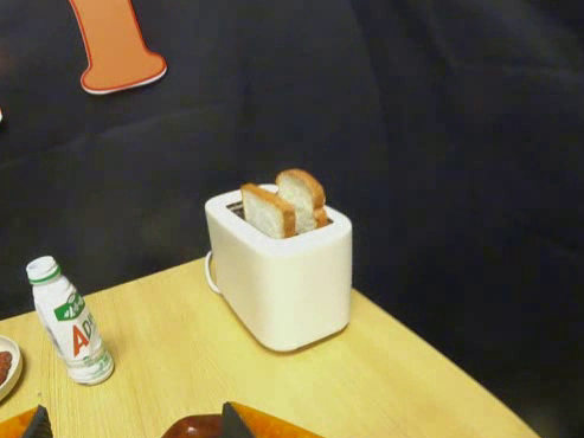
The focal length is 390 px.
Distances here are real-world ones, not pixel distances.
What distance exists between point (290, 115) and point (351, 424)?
633 mm

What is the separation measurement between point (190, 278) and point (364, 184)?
0.477 metres

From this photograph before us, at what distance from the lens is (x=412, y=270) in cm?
94.3

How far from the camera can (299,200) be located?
1.442ft

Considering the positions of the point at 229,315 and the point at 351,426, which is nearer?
the point at 351,426

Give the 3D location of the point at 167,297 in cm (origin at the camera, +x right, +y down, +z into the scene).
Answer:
(-20.0, 14.8, 58.7)

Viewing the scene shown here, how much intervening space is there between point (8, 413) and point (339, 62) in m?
0.936

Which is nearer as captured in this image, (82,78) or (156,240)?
(82,78)

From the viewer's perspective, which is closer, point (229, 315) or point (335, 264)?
point (335, 264)

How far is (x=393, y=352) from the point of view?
420mm

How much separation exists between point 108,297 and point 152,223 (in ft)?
0.607

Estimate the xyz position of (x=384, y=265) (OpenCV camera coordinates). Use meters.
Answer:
(0.249, 0.127, 0.970)

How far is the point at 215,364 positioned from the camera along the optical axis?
0.429m

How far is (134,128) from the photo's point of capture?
2.036 feet

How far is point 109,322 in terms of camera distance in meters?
0.526

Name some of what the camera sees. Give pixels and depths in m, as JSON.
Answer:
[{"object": "wooden table", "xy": [408, 391], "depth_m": 0.358}]

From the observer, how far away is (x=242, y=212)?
50.3cm

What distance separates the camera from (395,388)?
36.5 centimetres
